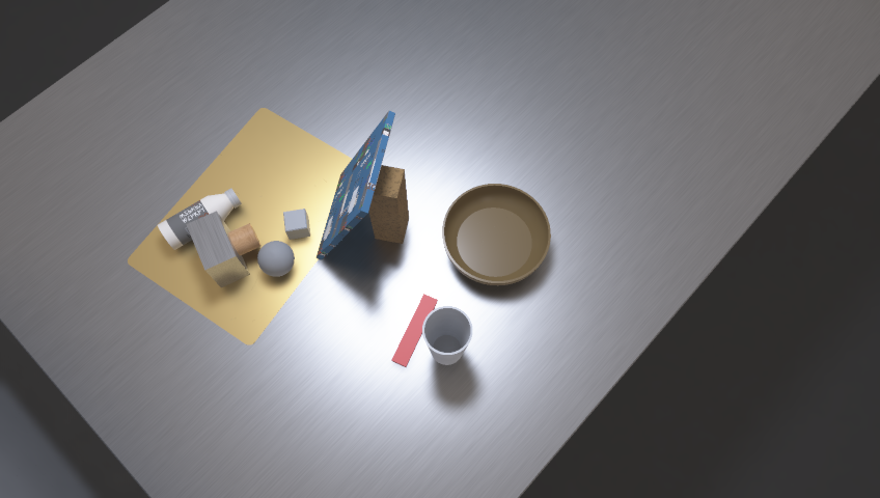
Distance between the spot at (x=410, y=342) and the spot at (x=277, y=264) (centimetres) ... 23
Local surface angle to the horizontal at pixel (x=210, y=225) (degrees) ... 0
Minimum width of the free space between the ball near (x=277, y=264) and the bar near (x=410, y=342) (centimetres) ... 20
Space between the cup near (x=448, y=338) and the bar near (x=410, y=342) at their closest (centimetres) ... 2
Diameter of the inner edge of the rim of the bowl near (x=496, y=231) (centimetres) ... 16
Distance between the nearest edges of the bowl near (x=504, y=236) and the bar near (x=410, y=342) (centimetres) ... 5
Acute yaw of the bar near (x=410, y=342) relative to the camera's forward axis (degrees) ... 24
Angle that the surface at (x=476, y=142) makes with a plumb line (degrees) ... 90
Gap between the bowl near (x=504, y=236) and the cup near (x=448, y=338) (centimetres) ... 8
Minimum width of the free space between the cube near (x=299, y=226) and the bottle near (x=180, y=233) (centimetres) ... 7
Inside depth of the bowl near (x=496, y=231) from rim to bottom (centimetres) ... 4
